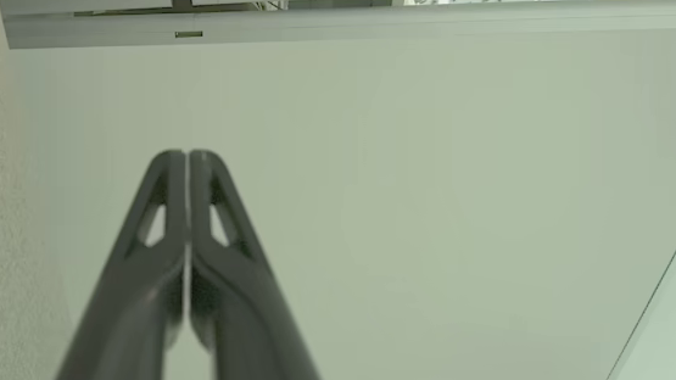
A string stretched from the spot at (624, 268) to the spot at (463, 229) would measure 28.9 cm.
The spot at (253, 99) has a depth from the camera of 79.6 cm.
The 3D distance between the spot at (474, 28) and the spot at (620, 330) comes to 68.5 cm.
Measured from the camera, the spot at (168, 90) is 76.1 cm away.
